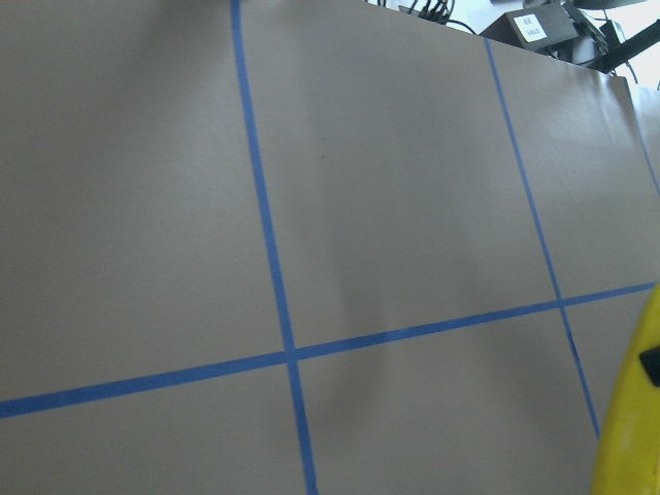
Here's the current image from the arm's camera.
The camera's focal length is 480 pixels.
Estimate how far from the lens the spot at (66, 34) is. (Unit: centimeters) 37.5 centimeters
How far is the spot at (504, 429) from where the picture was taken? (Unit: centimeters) 50.3 centimeters
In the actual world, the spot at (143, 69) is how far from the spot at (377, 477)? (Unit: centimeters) 39.9 centimeters
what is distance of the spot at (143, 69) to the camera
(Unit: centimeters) 40.2 centimeters
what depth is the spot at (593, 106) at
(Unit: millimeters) 821 millimeters
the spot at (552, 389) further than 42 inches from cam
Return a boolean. False
